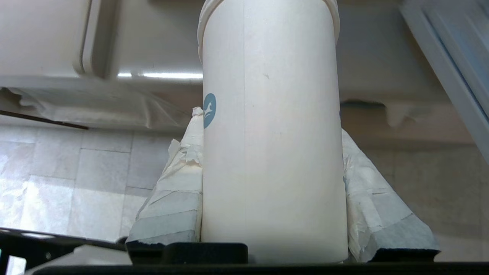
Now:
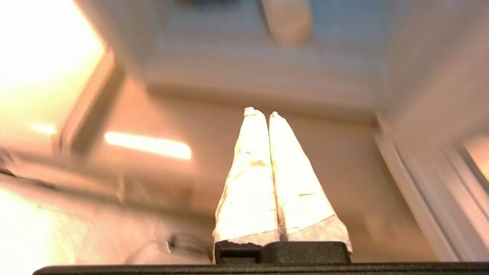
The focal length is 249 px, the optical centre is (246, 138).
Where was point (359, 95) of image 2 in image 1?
out of view
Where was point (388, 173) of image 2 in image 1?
[412, 44]
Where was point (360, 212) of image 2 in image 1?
[381, 87]
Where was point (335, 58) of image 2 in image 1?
out of view
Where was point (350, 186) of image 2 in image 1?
[371, 64]
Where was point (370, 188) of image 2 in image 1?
[392, 63]
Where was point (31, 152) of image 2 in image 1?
[59, 79]
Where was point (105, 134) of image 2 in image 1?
[121, 50]
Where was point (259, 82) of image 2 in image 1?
out of view
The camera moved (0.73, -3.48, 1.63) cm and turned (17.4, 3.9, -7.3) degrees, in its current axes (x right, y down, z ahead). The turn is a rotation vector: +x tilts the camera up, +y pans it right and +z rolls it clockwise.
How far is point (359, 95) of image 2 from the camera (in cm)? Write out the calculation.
Match in image 1: out of view, so can't triangulate
Depth ≈ 29.3 cm
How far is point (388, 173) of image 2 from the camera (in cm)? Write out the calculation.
Match in image 1: (412, 44)
Lens distortion: small
With the camera's turn undone = (412, 44) rotated by (-17.4, -3.9, 7.3) degrees = (386, 144)
Disparity in y = 144 − 173 = -29 px
Pixels from centre = 144 − 138 = 6 px
Depth = (focal length × move down − pixels from centre × move ahead) ÷ disparity = (249 × (-3.48) − 6 × 1.63) ÷ (-29) = (-866.52 − 9.78) ÷ (-29) = -876.3 ÷ (-29) = 30.2 cm
